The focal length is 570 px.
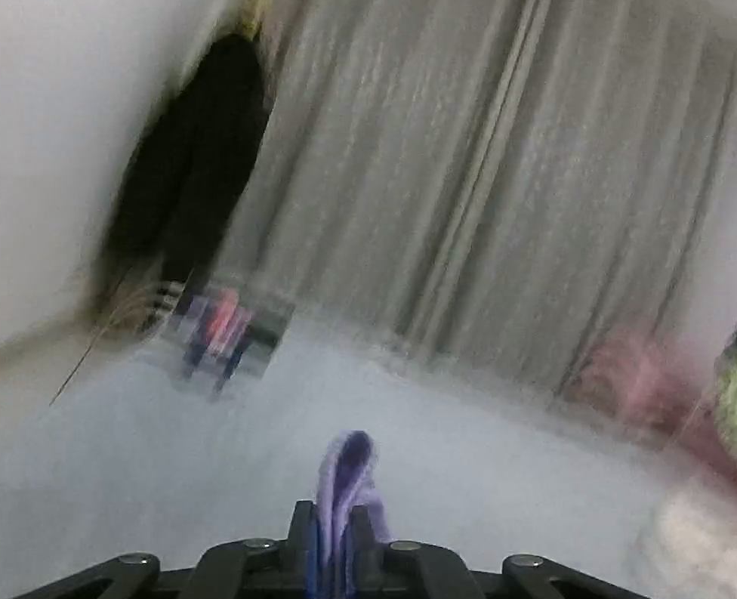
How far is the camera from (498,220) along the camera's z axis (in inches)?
97.87

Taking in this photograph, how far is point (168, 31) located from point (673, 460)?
7.618ft

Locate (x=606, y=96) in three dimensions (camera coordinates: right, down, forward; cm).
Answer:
(116.8, -103.1, 248.2)

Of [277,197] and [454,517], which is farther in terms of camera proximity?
[277,197]

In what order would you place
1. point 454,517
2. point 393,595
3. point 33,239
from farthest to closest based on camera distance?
point 33,239 > point 454,517 > point 393,595

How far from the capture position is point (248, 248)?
2.353 m

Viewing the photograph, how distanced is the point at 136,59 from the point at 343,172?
99.3 centimetres

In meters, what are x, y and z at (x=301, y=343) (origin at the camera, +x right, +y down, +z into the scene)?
(-0.154, 0.100, 1.295)

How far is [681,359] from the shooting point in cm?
254.8

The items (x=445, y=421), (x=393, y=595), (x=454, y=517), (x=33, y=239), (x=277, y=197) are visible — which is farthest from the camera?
(x=277, y=197)

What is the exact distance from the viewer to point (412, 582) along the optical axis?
92 mm

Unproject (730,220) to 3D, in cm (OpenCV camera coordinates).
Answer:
(190.8, -48.5, 252.4)

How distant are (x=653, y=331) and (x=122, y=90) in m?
2.644

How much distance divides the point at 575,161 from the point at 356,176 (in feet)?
3.429

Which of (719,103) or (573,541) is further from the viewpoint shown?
(719,103)

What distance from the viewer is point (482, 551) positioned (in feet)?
1.836

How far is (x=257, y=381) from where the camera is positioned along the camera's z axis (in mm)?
865

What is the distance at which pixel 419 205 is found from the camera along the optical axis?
2.432 metres

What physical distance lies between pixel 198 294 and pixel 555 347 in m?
2.131

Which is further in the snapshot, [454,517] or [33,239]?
[33,239]

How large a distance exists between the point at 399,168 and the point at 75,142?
1349 millimetres

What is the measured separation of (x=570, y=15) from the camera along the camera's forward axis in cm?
241.1

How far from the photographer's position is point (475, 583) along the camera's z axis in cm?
8.5
